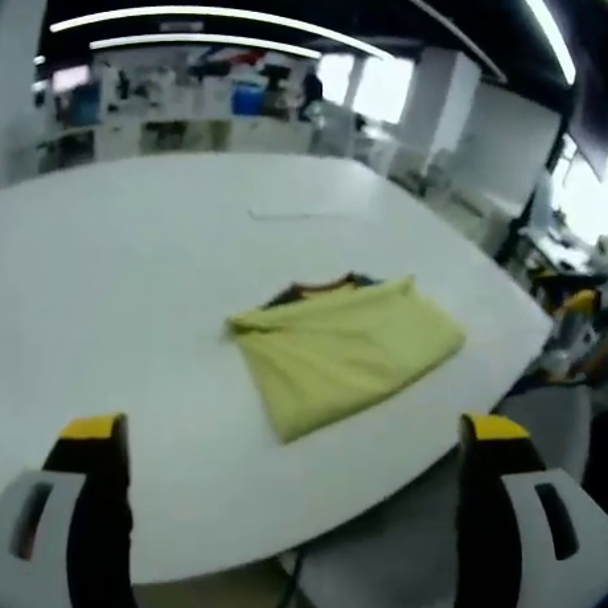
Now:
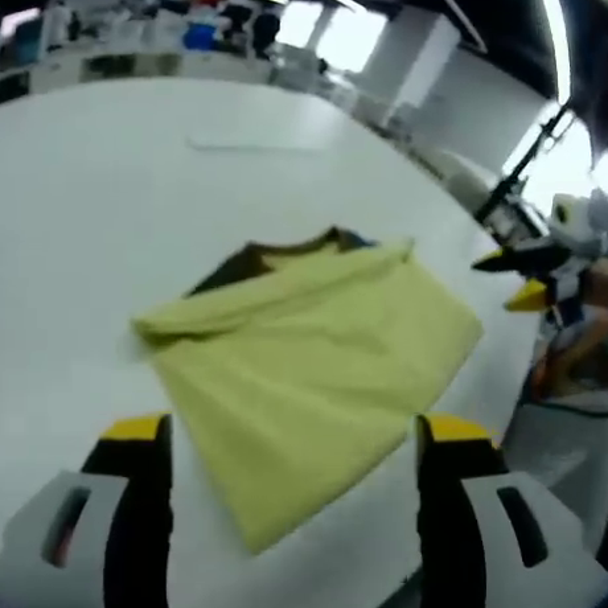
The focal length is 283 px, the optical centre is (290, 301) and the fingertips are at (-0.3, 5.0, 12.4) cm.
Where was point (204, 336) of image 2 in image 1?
[267, 330]
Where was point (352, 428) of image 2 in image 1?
[353, 384]
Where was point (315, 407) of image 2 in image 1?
[330, 369]
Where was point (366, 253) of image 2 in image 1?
[372, 288]
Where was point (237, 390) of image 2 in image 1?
[285, 359]
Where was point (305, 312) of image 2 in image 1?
[329, 321]
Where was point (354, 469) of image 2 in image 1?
[352, 404]
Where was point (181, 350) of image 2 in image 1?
[254, 337]
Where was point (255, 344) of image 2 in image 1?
[296, 335]
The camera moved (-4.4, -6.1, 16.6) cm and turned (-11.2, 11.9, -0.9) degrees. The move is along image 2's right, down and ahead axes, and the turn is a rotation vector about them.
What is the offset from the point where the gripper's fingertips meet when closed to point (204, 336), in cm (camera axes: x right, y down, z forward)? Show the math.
Same point in image 1: (267, 330)
Lens distortion: small
Without the rotation = (267, 330) rotated by (11.2, -11.9, 0.9) degrees = (206, 273)
Shift in y = 273 - 336 = -63 px
Pixels from centre = 273 - 301 = -28 px
Depth = (focal length × move down - pixels from centre × move ahead) / shift = (283 × (-6.1) - (-28) × 16.6) / (-63) = (-1726.3 - (-464.8)) / (-63) = -1261.5 / (-63) = 20.0 cm
Right of the camera ≈ -6.3 cm
Down from the camera ≈ 2.6 cm
From the fingertips = (right, down, depth) - fingertips = (-6.3, 2.6, 20.0) - (-0.3, 5.0, 12.4) = (-6.0, -2.4, 7.6) cm
Would the fingertips close on that exact spot? no
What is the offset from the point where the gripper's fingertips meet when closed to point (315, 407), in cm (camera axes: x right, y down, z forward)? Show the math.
Same point in image 1: (330, 369)
Lens distortion: small
Without the rotation = (330, 369) rotated by (11.2, -11.9, 0.9) degrees = (270, 312)
Shift in y = 312 - 407 = -95 px
Pixels from centre = 312 - 301 = 11 px
Depth = (focal length × move down - pixels from centre × move ahead) / shift = (283 × (-6.1) - 11 × 16.6) / (-95) = (-1726.3 - 182.6) / (-95) = -1908.9 / (-95) = 20.1 cm
Right of the camera ≈ 1.9 cm
Down from the camera ≈ 8.0 cm
From the fingertips = (right, down, depth) - fingertips = (1.9, 8.0, 20.1) - (-0.3, 5.0, 12.4) = (2.2, 3.0, 7.7) cm
Would the fingertips close on that exact spot? no
